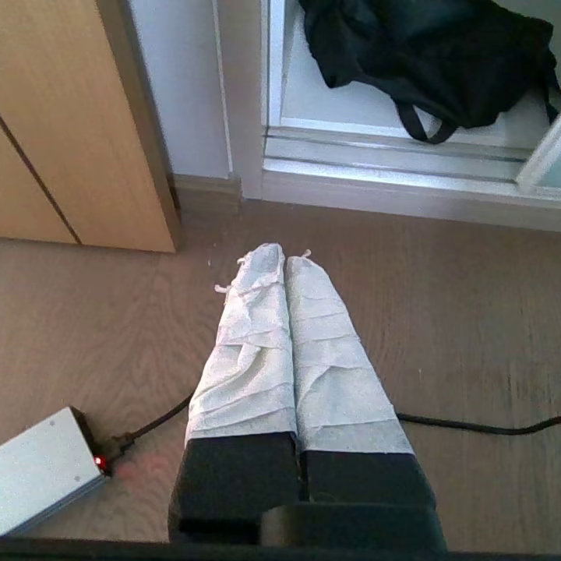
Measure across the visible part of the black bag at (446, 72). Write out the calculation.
Actual size ~ 38.4 cm
Opposite edges: (319, 72), (555, 72)
Size in pixels = 555 - 319 = 236 px
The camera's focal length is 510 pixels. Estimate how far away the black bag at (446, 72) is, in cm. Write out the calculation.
Distance = focal length * actual size / size in pixels = 510 * 38.4 / 236 = 83.0 cm
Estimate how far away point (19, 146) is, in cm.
59.7
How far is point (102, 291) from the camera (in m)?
0.797
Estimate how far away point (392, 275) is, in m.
0.786
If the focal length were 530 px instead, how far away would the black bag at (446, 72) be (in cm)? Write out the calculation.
Distance = focal length * actual size / size in pixels = 530 * 38.4 / 236 = 86.2 cm
